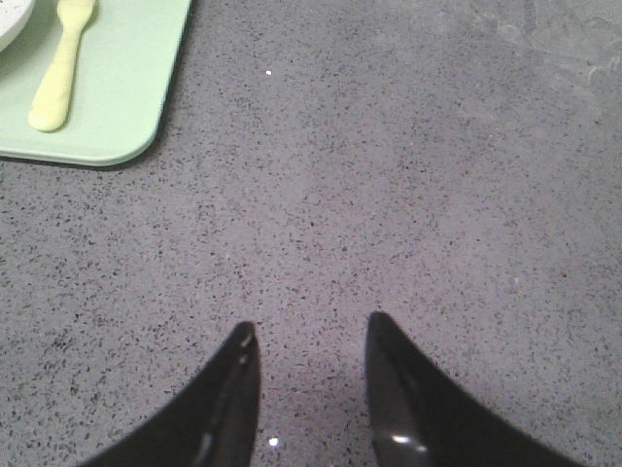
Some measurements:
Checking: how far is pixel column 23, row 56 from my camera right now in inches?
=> 13.8
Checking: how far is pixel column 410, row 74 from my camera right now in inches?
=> 15.9
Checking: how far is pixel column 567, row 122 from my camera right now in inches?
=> 15.6
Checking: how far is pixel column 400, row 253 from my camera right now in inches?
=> 12.1
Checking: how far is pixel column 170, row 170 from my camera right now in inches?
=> 12.5
